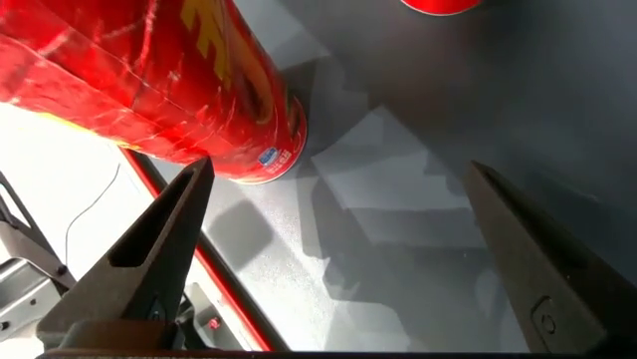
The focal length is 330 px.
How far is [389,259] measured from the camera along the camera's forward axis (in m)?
0.19

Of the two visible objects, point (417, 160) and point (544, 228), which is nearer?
point (544, 228)

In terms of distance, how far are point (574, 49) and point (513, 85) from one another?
4.1 cm

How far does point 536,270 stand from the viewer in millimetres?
78

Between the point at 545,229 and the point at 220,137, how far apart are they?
0.11 meters

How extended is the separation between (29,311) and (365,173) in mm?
390

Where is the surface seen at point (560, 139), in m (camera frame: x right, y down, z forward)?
(0.139, -0.022, 0.185)

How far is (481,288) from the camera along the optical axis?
179 millimetres

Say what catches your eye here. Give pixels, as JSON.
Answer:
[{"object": "can", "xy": [149, 81]}]

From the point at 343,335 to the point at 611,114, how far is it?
0.20 m

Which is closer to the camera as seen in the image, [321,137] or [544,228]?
[544,228]

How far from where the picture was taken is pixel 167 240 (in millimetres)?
81

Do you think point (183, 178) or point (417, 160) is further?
point (417, 160)

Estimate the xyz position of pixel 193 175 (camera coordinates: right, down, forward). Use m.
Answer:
(-0.040, -0.001, 0.106)

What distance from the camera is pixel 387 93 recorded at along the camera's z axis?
214 mm

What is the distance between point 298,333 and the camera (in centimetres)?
19.2

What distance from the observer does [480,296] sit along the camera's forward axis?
0.18m

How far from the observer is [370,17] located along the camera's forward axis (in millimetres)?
227
